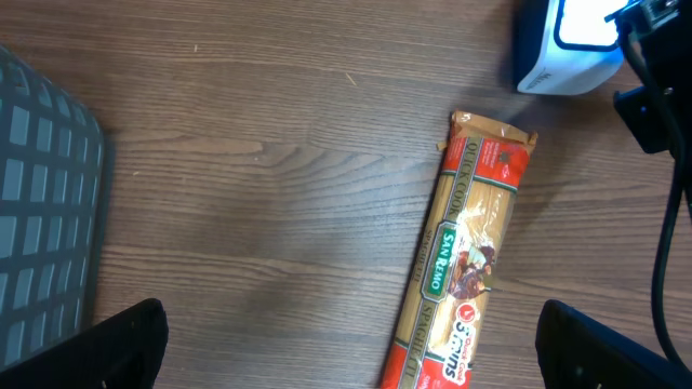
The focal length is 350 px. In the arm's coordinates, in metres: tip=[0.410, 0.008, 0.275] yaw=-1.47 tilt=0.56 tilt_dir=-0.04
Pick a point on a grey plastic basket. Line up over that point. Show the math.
Grey plastic basket: at (51, 136)
Spot straight below the gripper: (323, 253)
Offset right in the picture ~ -0.212 m
Offset up in the picture ~ 0.094 m
Picture right, in the arm's axes = (cos(yaw), sin(yaw)) = (cos(-1.47), sin(-1.47)) = (0.101, -0.995)
Picture up, in the arm's axes = (-sin(yaw), cos(yaw)) = (0.995, 0.101)
Move = offset right * picture right + offset up * picture up = -0.212 * (0.101, -0.995) + 0.094 * (0.995, 0.101) = (0.072, 0.220) m
Goal = tip + move = (0.410, 0.008) + (0.072, 0.220) = (0.482, 0.228) m
Length of the move = sqrt(0.072**2 + 0.220**2) = 0.231 m
Lined up before moving (within 0.02 m)? 0.231 >= 0.02, so no
